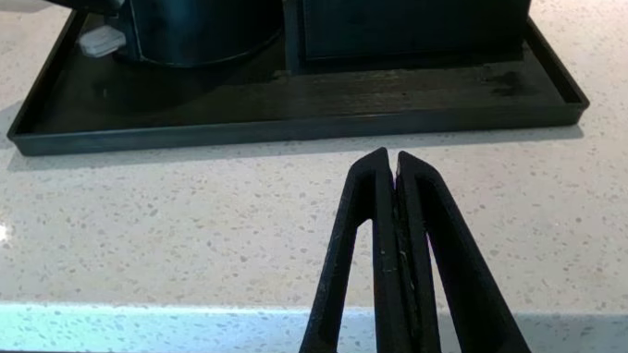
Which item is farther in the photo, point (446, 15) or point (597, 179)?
point (446, 15)

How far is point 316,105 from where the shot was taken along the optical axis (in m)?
0.409

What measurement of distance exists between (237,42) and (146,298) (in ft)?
0.720

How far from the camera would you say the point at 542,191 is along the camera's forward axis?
0.345 meters

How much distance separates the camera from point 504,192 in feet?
1.139

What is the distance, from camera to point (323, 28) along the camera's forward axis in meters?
0.434

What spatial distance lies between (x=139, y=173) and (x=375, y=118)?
14.8 centimetres

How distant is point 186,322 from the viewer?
29.4cm

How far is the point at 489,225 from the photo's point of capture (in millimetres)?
328

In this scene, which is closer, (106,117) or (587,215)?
(587,215)

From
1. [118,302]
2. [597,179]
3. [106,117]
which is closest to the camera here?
[118,302]

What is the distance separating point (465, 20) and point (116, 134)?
254 mm

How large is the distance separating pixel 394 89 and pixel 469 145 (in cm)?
7.2

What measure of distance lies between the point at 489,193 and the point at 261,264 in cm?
13.8

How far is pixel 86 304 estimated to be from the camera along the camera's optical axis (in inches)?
11.60

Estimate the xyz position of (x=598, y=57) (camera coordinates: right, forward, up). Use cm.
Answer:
(21.6, 45.1, 9.0)

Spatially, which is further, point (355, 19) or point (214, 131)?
point (355, 19)

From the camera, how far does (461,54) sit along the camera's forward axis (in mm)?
453

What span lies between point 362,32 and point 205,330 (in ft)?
0.805

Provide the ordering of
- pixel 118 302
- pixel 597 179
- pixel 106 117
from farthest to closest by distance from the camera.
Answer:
pixel 106 117
pixel 597 179
pixel 118 302

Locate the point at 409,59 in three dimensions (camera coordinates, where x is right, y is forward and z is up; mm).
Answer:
(71, 449, 86)

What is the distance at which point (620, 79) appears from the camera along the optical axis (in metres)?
0.428

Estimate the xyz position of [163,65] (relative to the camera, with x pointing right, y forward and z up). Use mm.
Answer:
(-109, 445, 80)
